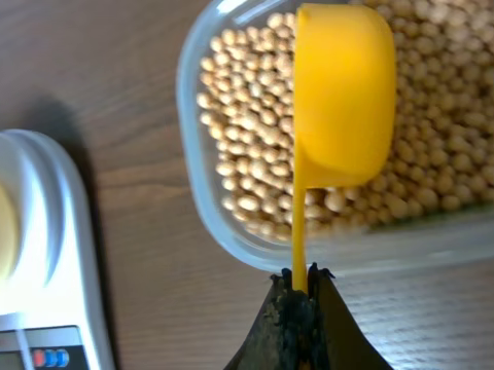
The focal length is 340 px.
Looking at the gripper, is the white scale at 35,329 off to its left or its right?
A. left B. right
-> A. left
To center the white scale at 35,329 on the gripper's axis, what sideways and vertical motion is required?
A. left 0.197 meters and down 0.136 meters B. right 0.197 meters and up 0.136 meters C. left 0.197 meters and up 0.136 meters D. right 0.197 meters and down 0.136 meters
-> A. left 0.197 meters and down 0.136 meters
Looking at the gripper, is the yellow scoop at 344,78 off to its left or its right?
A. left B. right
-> B. right
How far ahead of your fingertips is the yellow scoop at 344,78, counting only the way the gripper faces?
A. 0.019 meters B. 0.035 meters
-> B. 0.035 meters
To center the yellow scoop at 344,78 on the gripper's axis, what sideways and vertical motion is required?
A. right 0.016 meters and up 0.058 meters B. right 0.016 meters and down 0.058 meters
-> A. right 0.016 meters and up 0.058 meters
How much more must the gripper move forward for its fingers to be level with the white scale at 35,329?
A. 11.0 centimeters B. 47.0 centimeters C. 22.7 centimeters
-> A. 11.0 centimeters
